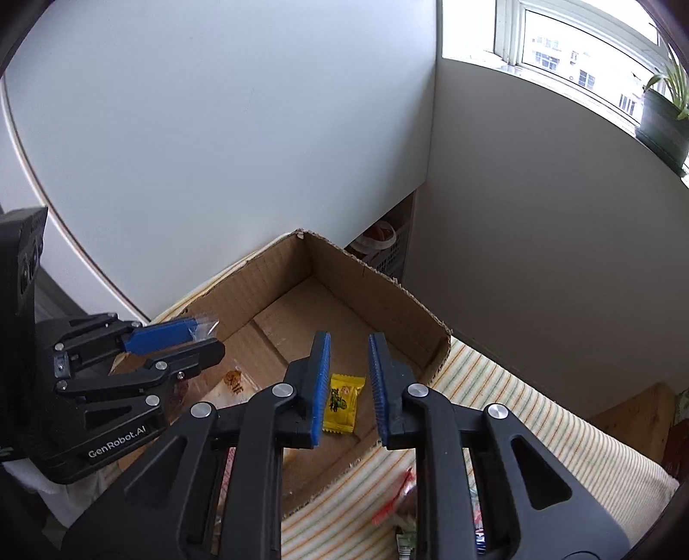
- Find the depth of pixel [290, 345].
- 22.4 cm.
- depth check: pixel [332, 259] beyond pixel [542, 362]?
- No.
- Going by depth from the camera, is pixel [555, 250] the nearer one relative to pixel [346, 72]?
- No.
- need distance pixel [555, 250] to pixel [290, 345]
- 55.5 cm.
